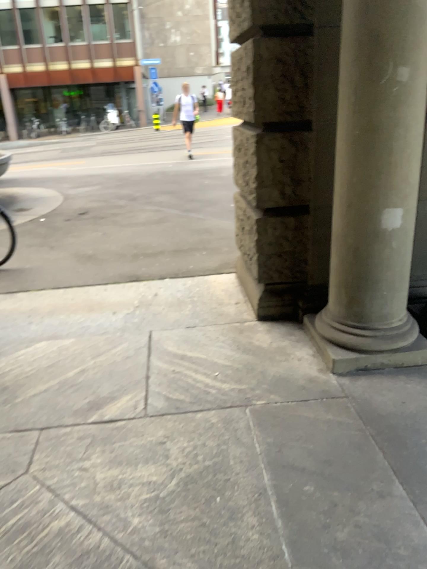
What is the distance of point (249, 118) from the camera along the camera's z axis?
9.66 ft

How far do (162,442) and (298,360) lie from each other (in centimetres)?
96

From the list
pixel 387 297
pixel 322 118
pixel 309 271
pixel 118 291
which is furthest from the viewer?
pixel 118 291

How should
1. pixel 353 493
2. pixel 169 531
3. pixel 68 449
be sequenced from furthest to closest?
pixel 68 449 → pixel 353 493 → pixel 169 531

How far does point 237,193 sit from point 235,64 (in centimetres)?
82

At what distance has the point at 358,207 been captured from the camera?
246cm

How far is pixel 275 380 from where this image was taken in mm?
2557

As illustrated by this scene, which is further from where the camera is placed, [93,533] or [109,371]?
[109,371]

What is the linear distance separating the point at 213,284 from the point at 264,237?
0.92 meters

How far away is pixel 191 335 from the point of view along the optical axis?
3.08 m

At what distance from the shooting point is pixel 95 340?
3098mm

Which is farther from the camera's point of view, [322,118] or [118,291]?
[118,291]

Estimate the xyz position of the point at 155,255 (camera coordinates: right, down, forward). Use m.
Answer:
(-0.56, -0.22, 4.69)

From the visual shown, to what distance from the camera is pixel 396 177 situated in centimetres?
232

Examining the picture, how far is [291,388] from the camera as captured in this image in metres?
2.47

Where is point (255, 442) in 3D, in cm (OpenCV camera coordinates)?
(19, 73, 211)

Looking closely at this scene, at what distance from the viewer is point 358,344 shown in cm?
263

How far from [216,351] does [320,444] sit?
0.96m

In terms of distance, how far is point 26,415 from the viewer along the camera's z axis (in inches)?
93.5

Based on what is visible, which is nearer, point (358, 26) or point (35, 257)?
point (358, 26)

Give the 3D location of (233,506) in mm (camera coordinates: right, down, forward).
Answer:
(78, 854, 1786)

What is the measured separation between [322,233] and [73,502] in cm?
210

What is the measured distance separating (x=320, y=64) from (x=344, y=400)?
188 centimetres
